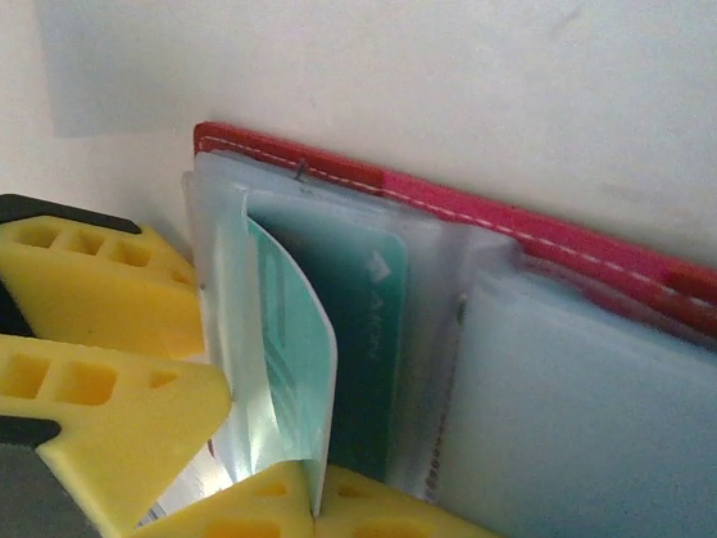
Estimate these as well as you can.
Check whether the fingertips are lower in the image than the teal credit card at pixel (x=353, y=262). Yes.
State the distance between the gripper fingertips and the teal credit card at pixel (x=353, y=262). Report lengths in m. Around 0.04 metres.
